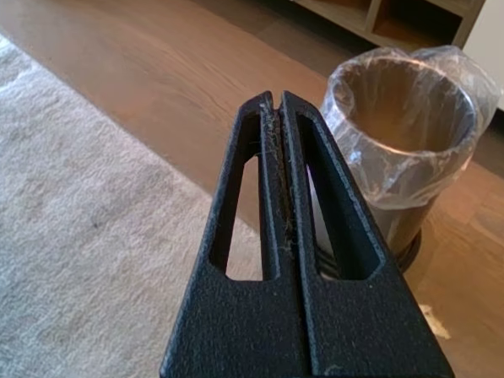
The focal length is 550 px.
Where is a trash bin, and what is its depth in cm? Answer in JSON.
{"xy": [410, 101], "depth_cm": 83.1}
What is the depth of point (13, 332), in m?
0.81
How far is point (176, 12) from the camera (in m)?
1.38
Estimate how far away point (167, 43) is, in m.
1.30
